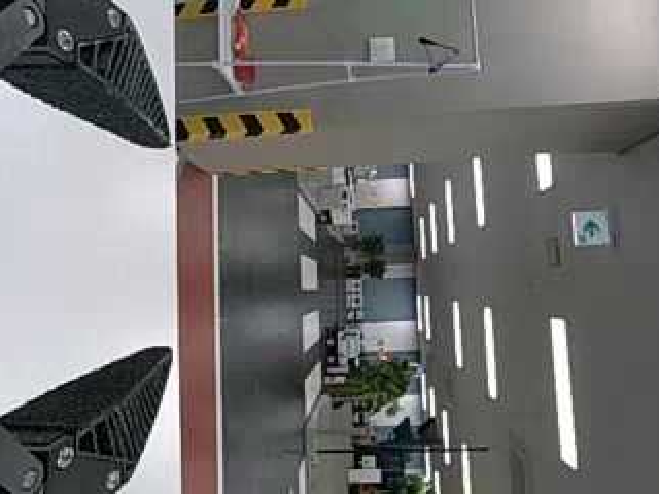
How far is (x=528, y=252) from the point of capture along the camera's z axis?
4618 millimetres

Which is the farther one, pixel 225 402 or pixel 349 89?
pixel 225 402

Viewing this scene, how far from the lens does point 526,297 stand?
478.1 cm

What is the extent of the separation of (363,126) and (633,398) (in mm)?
2480

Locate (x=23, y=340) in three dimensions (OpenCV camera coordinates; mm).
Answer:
(-224, 69, 331)

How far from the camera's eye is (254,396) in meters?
3.875

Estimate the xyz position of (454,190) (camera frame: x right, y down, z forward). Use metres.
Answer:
(2.277, -1.038, 8.110)

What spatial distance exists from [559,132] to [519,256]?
8.972 feet

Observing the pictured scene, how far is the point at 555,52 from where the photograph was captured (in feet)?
6.926

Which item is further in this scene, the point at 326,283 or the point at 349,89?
the point at 326,283

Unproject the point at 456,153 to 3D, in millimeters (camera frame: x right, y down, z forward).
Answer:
(789, -585, 2759)

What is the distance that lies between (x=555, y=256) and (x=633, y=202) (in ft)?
3.993

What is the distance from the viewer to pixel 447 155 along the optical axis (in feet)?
9.134

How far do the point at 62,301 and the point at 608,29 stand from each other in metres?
2.571

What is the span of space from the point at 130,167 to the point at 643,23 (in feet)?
8.344

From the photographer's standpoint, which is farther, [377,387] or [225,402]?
[377,387]

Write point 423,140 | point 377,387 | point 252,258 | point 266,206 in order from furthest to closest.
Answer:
point 377,387, point 266,206, point 252,258, point 423,140

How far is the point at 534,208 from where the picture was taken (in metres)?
4.382

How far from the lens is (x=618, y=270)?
2925 millimetres

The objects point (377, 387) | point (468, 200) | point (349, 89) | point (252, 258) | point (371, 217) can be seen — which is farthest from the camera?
point (371, 217)

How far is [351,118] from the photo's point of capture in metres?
2.201

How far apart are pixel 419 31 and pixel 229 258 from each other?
2.098 m

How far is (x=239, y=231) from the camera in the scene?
374.6cm
